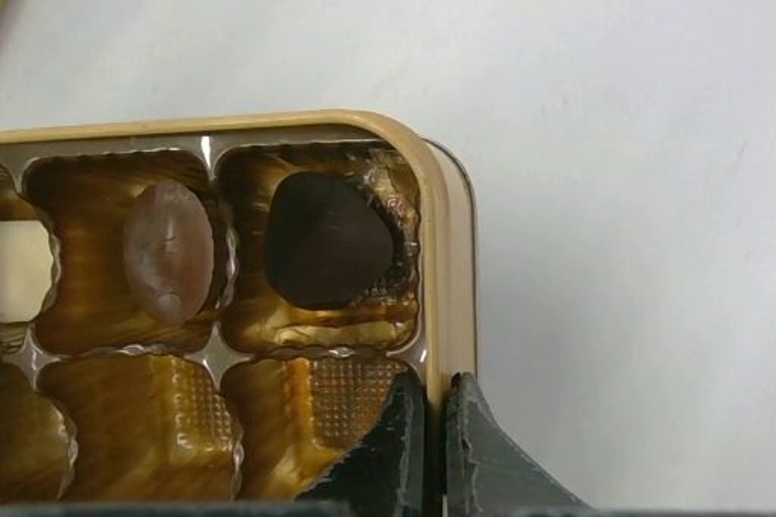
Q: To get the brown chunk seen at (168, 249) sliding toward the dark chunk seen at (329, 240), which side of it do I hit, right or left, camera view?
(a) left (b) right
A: a
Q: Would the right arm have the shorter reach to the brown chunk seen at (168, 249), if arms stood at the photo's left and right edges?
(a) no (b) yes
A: a
